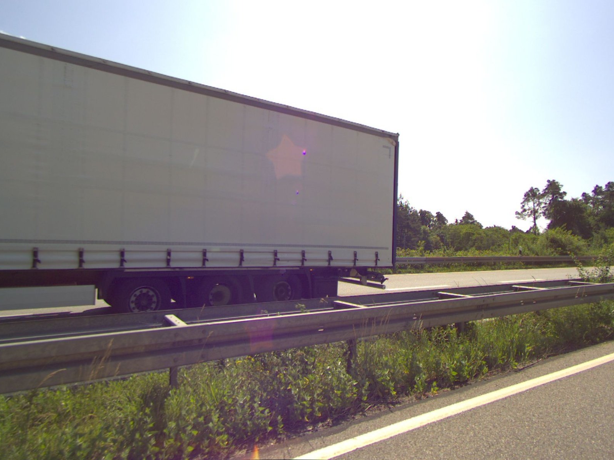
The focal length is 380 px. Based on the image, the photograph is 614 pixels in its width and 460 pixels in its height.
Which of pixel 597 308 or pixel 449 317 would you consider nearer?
pixel 449 317

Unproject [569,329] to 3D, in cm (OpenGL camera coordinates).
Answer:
(403, -148, -600)

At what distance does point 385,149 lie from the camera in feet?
29.4

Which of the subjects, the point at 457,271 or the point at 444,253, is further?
the point at 444,253

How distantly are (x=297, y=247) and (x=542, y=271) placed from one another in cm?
1779

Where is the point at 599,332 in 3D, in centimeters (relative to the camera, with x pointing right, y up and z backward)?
(472, -159, -632)

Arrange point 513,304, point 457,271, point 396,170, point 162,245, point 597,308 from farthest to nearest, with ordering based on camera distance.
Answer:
1. point 457,271
2. point 396,170
3. point 597,308
4. point 162,245
5. point 513,304

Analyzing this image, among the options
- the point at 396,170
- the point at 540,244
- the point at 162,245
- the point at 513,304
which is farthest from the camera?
the point at 540,244

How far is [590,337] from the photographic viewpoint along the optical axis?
6012 mm

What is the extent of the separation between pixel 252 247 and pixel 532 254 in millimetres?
22760

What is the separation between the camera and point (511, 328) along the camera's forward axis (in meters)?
5.98

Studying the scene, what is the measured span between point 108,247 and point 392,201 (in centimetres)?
624

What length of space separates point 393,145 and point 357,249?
8.51 feet

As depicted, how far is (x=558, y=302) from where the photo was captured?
632 cm

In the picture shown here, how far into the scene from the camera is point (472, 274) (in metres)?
16.9

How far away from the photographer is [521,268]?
21.4 meters

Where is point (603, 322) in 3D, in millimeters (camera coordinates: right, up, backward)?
(4814, -1451, -6367)

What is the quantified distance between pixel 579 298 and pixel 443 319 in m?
3.67

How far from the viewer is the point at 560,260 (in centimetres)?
2614

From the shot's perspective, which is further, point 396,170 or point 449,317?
point 396,170

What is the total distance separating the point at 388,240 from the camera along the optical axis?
9034mm

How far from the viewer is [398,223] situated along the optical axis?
30.3 ft

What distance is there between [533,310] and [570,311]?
112cm
